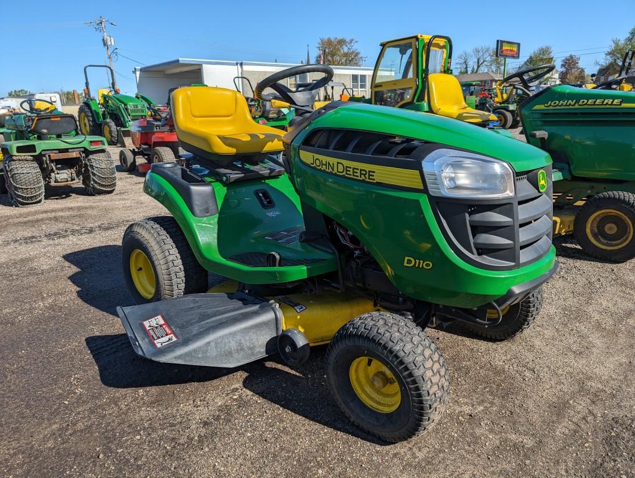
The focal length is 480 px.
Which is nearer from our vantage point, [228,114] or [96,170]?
[228,114]

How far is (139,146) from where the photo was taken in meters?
9.74

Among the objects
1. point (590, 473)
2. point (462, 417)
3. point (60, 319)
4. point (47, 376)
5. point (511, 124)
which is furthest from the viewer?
point (511, 124)

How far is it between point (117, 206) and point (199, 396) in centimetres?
530

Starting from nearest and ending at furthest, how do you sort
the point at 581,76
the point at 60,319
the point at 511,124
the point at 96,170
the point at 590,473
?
the point at 590,473, the point at 60,319, the point at 96,170, the point at 511,124, the point at 581,76

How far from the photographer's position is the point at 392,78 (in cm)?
782

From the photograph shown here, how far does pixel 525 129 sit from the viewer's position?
16.1 ft

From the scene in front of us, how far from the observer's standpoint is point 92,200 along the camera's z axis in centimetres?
761

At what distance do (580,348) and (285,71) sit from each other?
95.1 inches

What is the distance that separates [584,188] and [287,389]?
12.2 ft

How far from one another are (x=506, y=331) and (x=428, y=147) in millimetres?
1473

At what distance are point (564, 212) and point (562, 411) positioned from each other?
9.27 feet

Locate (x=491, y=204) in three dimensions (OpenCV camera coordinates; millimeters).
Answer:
(683, -136, 1894)

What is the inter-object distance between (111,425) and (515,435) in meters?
1.87

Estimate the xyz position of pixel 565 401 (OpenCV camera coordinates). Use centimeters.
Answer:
(123, 81, 240)

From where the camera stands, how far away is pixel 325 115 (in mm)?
2430

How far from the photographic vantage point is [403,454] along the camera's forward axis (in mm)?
2070

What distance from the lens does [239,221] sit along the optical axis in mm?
3232

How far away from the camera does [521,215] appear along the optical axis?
200 cm

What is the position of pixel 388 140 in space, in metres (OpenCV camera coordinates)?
(0.32, -0.44, 2.16)

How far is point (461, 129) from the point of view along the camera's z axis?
213 cm

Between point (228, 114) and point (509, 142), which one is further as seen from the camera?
point (228, 114)

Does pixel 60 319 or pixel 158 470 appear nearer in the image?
pixel 158 470
